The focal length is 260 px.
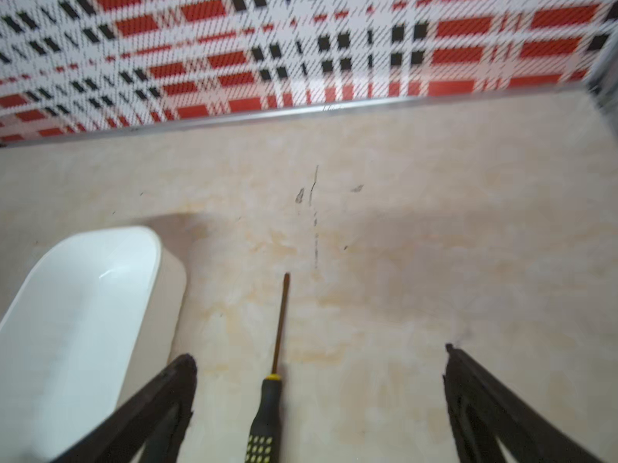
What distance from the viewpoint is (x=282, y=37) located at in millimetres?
380

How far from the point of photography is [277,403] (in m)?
0.232

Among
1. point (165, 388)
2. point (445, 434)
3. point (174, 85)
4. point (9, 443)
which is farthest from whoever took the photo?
point (174, 85)

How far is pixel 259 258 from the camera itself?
317mm

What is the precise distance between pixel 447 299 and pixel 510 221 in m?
0.107

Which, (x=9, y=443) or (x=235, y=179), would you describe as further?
(x=235, y=179)

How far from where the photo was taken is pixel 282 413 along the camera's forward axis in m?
0.238

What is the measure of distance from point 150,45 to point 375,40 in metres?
0.347

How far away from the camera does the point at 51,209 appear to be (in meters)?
0.488

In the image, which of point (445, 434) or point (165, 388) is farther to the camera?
point (445, 434)

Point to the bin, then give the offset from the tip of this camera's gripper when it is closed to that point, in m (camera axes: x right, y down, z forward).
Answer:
[77, 305], offset (-0.277, 0.032, 0.218)

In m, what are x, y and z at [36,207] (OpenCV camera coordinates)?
(-0.520, -0.043, 0.504)

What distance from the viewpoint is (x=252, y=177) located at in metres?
0.401

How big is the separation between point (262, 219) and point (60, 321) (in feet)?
0.822

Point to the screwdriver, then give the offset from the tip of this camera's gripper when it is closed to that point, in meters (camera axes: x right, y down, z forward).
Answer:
(265, 417), offset (-0.039, 0.098, 0.128)

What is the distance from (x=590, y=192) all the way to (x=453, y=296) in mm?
181

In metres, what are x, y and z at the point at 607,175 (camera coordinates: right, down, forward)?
(0.316, -0.055, 0.268)

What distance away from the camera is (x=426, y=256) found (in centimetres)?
27.3

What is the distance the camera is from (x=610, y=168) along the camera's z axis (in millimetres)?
271
